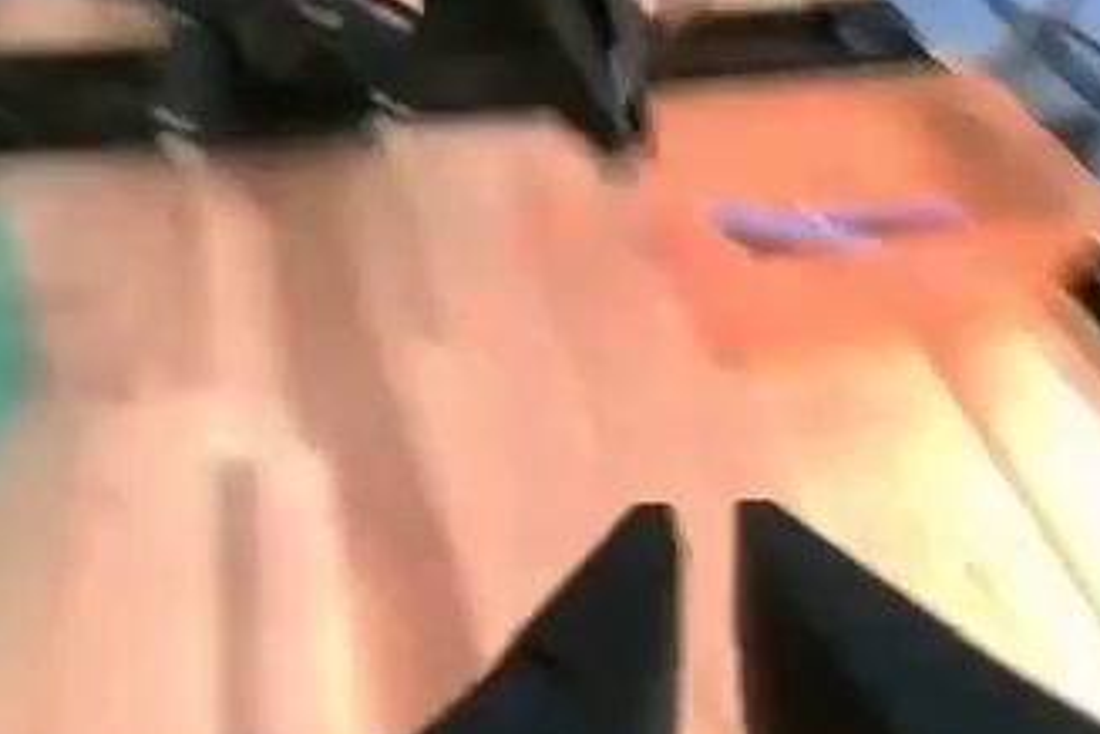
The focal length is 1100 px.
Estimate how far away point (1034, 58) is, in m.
2.48
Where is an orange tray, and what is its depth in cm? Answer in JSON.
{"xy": [822, 139], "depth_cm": 55.5}
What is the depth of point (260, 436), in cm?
43.4
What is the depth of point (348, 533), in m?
0.41
